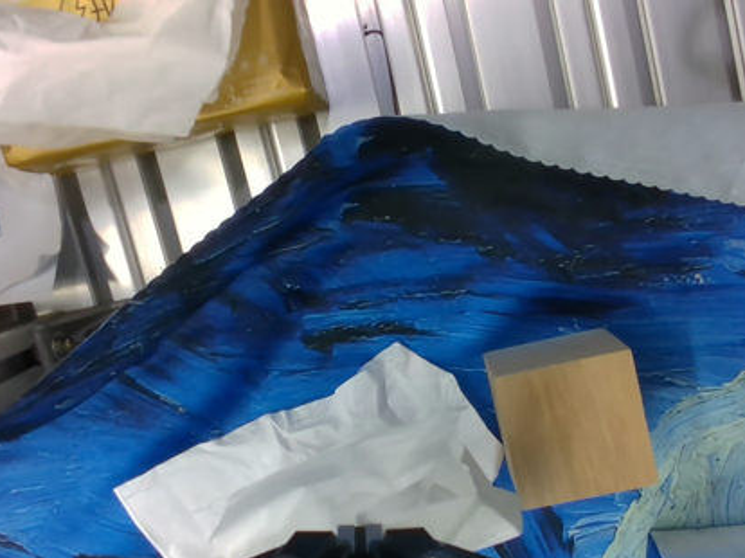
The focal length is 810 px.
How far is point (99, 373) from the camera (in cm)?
34.9
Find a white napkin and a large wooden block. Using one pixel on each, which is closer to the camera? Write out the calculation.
White napkin: pixel (378, 456), depth ≈ 40.0 cm
Large wooden block: pixel (562, 378), depth ≈ 34.2 cm
Comparison: 34.2 < 40.0
Answer: large wooden block
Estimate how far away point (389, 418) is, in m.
0.398
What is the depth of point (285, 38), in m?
0.331
